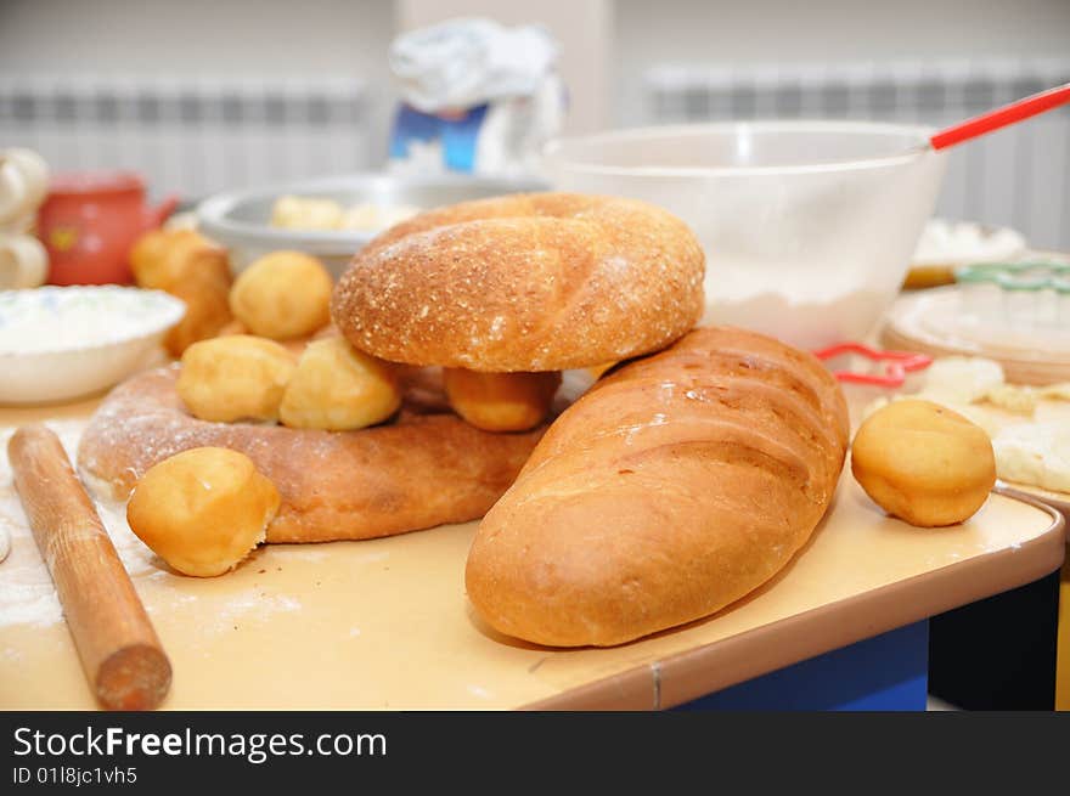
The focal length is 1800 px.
what depth is the flour dusted crust near 315,461 at
Answer in millimeters. -> 996 millimetres
I want the one farther from the camera, the metal mixing bowl near 348,191 or the wooden rolling pin. -> The metal mixing bowl
Which is the more distant of the point at 156,432 and the point at 502,521? -> The point at 156,432
What distance separates the sesame speckled crust near 524,284 from the camera? Answer in millimeters. -> 952 millimetres
Compared with the point at 429,487, is the point at 679,503 closer to the camera? -> Yes
What's the 3D distance the point at 679,503 to the sesame speckled crust near 524,284? Answer in millimeters. -> 158 millimetres
